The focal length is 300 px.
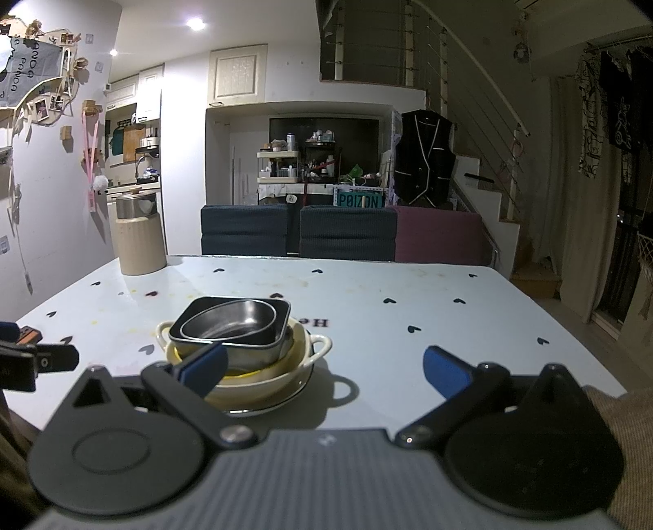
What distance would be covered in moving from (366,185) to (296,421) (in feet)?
6.524

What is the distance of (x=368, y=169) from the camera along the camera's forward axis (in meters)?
2.331

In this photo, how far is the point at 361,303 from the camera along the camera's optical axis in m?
0.579

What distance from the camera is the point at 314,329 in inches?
19.38

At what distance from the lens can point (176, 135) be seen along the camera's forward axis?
196.0cm

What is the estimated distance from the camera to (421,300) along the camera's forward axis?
1.931ft

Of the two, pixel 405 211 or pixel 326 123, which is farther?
pixel 326 123

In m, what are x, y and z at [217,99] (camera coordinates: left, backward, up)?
(0.813, -1.844, 1.310)

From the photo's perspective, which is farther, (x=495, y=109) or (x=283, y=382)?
(x=495, y=109)

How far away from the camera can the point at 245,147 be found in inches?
94.72

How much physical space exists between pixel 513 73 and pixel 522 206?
1.243 metres

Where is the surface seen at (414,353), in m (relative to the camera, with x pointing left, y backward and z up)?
(-0.126, -0.429, -0.112)

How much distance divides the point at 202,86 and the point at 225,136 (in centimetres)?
53.5

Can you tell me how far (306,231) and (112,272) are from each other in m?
0.686

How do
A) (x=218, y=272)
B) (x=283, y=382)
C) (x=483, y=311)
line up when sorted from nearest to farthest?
1. (x=283, y=382)
2. (x=483, y=311)
3. (x=218, y=272)

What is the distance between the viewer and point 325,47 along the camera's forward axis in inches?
66.88

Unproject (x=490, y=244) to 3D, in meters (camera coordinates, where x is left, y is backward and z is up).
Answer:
(-1.263, -2.137, 0.264)

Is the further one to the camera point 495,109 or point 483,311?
point 495,109

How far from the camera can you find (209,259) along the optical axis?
0.787 m

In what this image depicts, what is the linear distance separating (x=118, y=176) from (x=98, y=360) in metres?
2.998

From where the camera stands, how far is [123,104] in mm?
1910

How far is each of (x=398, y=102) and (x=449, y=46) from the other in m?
0.688

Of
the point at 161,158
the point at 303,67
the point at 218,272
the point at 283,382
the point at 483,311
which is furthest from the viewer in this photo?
the point at 161,158
